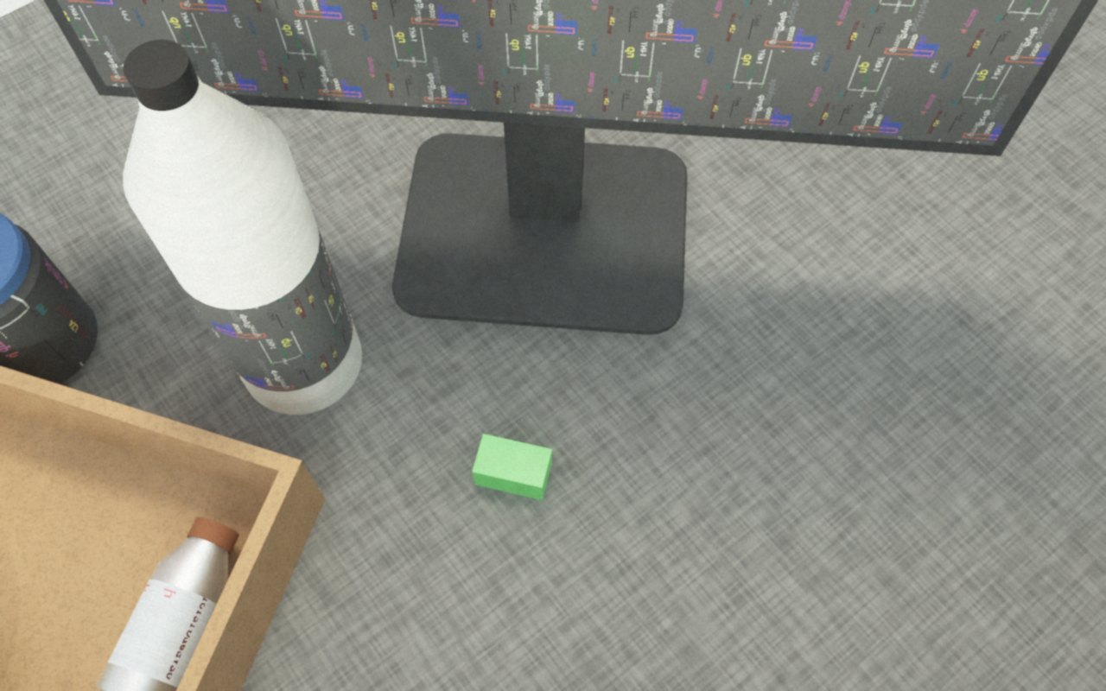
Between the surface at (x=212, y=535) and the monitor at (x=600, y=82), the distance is 14.8 inches.
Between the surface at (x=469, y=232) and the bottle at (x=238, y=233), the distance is 11.0 inches.
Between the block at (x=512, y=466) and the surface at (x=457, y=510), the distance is 2.0 inches.
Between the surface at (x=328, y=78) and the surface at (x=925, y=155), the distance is 19.1 inches.
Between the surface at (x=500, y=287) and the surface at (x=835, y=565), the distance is 12.2 inches.
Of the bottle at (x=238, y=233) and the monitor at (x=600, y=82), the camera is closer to the bottle.
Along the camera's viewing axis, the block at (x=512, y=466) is 27.0 inches out.
